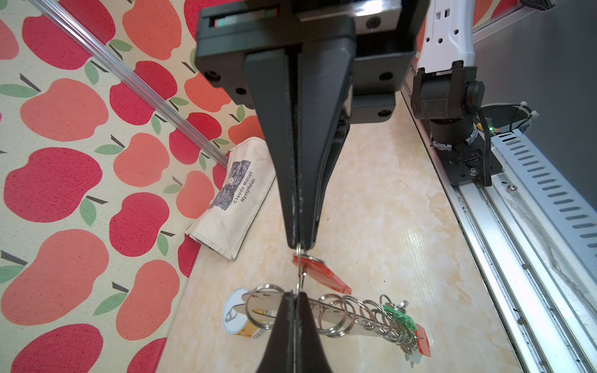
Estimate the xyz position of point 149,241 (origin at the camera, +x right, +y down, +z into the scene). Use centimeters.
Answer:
(-43.7, 16.6, 63.3)

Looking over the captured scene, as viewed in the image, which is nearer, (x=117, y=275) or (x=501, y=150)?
(x=501, y=150)

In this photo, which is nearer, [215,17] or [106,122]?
[215,17]

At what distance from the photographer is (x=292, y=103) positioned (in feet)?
0.287

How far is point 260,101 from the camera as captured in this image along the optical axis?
0.085 meters

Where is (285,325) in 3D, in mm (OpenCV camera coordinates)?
(-3, 46, 72)

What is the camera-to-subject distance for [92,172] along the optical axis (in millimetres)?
573

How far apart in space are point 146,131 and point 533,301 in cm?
96.7

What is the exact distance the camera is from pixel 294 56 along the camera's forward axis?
0.086 meters

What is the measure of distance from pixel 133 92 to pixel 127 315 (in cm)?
65.0

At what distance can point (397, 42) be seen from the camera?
92 mm

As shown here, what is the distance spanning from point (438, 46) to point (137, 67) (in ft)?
2.770

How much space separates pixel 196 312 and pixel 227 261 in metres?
0.136

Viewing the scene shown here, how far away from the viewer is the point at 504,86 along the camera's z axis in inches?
15.85

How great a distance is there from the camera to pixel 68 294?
47.1 centimetres

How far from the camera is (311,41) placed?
0.080 m

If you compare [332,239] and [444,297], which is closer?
[444,297]
